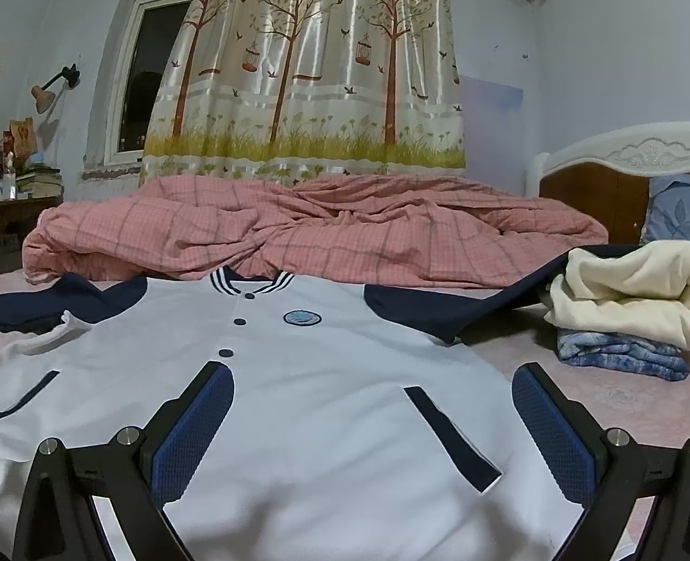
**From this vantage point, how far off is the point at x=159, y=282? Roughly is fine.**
616 mm

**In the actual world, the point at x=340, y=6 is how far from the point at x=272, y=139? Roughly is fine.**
653 mm

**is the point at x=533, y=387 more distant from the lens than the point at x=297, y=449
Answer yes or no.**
No

